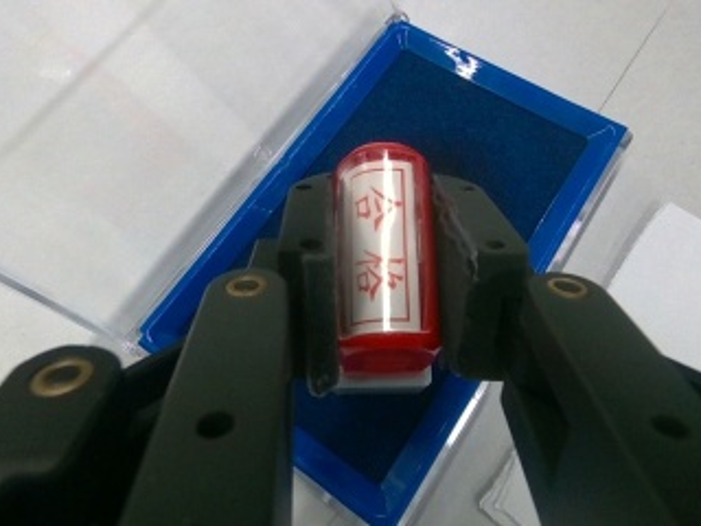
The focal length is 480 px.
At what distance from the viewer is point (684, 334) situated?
136 mm

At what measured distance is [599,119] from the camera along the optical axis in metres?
0.144

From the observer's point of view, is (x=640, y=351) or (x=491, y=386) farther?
(x=491, y=386)

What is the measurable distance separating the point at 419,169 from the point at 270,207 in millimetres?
50

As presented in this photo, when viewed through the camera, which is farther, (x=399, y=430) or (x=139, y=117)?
(x=139, y=117)

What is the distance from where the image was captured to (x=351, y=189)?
0.108m

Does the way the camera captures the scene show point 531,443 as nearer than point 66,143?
Yes

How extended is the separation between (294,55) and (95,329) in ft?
0.389

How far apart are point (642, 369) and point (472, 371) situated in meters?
0.035

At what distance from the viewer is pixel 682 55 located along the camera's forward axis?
0.170 m

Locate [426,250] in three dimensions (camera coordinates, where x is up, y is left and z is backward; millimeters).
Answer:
(3, -16, -103)

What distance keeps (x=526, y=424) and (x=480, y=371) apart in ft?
0.054

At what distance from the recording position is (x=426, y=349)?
0.097m

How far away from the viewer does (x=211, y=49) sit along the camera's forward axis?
0.180 meters

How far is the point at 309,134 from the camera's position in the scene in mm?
145

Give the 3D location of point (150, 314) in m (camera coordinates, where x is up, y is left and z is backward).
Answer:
(-0.014, 0.055, -0.128)

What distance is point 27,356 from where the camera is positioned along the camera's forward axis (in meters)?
0.144

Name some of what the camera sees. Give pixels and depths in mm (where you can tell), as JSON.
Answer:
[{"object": "red cylindrical stamp", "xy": [384, 259], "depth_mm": 101}, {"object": "clear lid", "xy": [71, 141]}]
